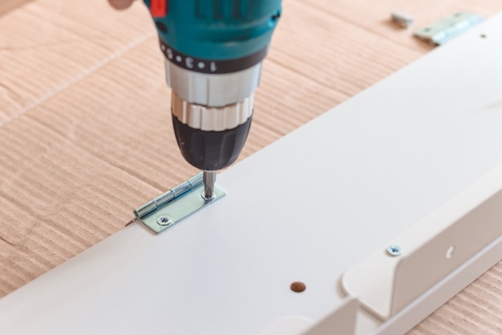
Estimate how far the black rubber grip on drill at (x=210, y=145) lies from the metal drill chuck collar at (x=212, y=114) in the physical scene. (Unit: millimeters) Reply in plain English. Answer: That's roughly 20 millimeters.
Let me check the distance from the metal bracket at (x=176, y=204) to the spot at (x=112, y=206). (Unit: millimeters) Reply in plain English. Answer: roughly 62 millimeters
Which is the closer of the two, the metal drill chuck collar or the spot at (x=10, y=71)? Reply in plain English. Answer: It's the metal drill chuck collar.
